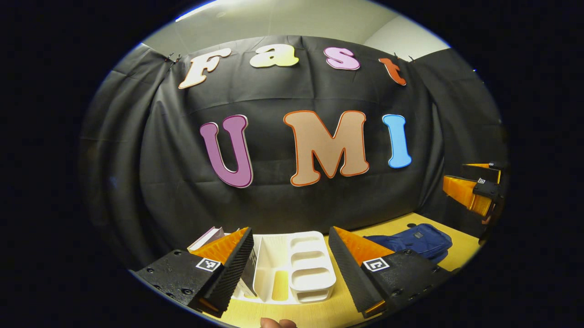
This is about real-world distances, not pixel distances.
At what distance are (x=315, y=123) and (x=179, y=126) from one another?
0.623m

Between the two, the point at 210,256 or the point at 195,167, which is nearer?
the point at 210,256

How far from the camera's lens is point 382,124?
1.821ft

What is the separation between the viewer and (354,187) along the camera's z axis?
571 mm

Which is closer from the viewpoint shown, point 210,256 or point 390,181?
point 210,256

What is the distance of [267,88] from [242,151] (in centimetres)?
32.7

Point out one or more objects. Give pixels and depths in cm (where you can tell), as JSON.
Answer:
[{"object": "white bookshelf", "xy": [292, 269], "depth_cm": 25.7}, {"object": "bag", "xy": [417, 241]}, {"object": "yellow wooden table", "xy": [320, 311]}]

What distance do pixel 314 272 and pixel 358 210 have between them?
0.414 m

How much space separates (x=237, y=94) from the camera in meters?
0.527

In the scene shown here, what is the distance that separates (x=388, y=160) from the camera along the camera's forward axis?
0.573m

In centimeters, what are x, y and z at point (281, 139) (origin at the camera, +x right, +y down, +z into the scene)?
(-3.6, -11.7, 53.8)

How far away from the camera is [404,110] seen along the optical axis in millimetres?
547

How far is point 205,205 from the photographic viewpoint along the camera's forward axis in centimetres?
55.7

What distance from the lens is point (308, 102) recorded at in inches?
21.01

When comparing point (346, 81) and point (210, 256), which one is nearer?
point (210, 256)

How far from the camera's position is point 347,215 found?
0.585 meters

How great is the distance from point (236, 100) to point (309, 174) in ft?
1.524

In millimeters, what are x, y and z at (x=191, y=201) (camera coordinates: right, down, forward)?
(-452, 182, 534)
